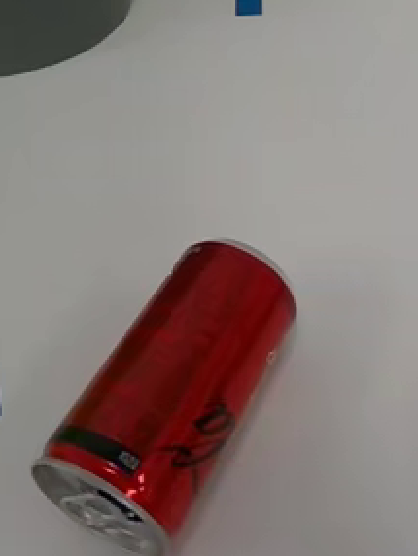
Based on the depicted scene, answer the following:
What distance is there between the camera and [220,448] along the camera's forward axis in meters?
0.273

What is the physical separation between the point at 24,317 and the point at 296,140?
0.168 m

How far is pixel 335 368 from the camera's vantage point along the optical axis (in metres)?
0.318

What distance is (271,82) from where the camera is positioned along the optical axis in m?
0.444

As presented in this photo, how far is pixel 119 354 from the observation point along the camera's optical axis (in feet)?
0.913

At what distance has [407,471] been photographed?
28.8 cm

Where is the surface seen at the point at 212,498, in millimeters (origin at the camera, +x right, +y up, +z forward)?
(2, -78, 291)

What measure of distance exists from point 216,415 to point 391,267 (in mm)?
123

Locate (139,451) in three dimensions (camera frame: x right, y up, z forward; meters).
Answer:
(-0.021, -0.053, 0.251)

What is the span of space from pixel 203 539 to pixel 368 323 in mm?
110

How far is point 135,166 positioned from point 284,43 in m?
0.137

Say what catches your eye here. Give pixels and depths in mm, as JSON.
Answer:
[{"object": "can", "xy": [172, 391], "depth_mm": 263}]

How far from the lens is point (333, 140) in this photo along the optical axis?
40.6cm

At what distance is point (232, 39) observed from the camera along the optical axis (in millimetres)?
478

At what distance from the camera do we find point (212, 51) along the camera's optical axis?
471 millimetres

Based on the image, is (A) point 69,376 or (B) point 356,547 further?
(A) point 69,376

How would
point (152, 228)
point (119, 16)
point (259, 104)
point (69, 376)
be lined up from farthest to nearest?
point (119, 16) > point (259, 104) > point (152, 228) > point (69, 376)

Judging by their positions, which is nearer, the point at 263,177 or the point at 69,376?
the point at 69,376
